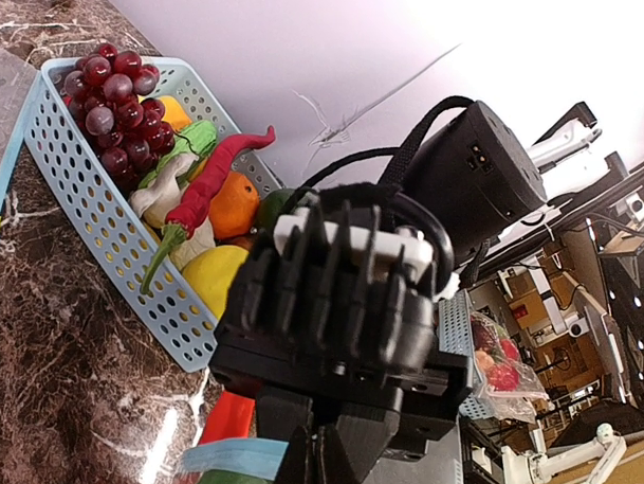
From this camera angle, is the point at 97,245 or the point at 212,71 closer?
the point at 97,245

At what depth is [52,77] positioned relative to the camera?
8.35 inches

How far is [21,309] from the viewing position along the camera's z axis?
193 mm

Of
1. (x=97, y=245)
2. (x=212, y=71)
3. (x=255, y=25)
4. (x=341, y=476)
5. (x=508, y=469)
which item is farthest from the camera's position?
(x=508, y=469)

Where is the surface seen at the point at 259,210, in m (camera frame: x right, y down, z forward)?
(-0.064, -0.032, 0.367)

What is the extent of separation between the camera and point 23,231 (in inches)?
8.57

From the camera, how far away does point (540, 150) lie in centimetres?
27.5

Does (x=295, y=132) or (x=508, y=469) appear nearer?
(x=295, y=132)

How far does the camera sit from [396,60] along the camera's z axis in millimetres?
552

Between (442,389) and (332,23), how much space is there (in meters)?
0.580

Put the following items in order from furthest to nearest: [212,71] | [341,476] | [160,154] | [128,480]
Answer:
[212,71] → [160,154] → [128,480] → [341,476]

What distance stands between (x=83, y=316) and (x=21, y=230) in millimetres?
86

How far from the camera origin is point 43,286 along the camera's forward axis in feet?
0.709

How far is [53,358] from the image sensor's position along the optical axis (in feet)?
0.649

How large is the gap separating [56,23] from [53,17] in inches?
0.60

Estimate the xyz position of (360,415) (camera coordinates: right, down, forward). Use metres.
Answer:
(0.013, 0.057, 0.110)

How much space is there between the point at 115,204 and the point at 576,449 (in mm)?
1071

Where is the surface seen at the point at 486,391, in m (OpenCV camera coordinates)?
(0.342, 0.304, 0.653)

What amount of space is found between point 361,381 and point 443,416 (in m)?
0.047

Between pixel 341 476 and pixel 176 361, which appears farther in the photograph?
pixel 176 361

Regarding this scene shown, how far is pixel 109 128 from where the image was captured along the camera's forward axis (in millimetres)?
205

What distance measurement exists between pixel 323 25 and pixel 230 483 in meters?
0.619

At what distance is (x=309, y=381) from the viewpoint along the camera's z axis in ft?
0.389
